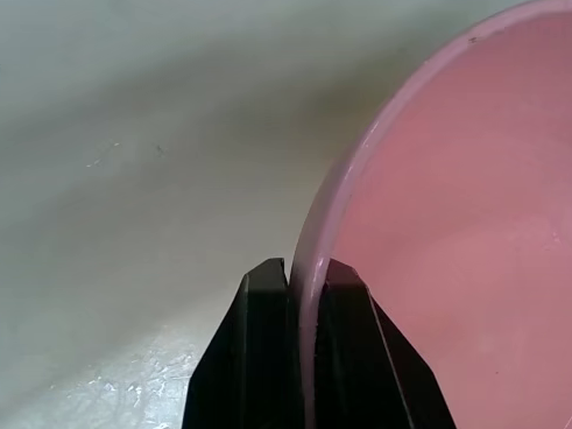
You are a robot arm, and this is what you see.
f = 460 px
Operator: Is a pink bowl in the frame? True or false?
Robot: True
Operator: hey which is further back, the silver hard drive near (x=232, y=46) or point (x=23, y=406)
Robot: I can't find the silver hard drive in this picture.
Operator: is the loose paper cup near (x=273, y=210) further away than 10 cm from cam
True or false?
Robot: I don't see any loose paper cup in this image.
